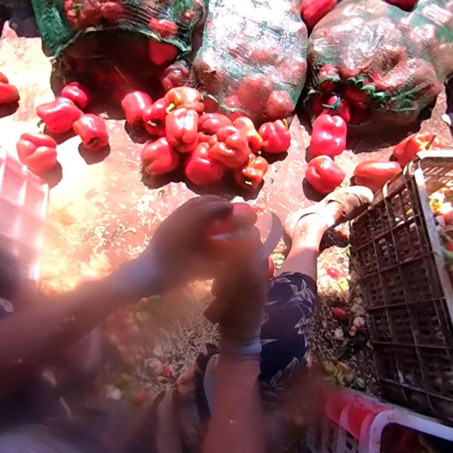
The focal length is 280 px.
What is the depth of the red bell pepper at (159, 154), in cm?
81.8
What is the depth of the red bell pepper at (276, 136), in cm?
87.3
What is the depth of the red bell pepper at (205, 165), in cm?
80.1
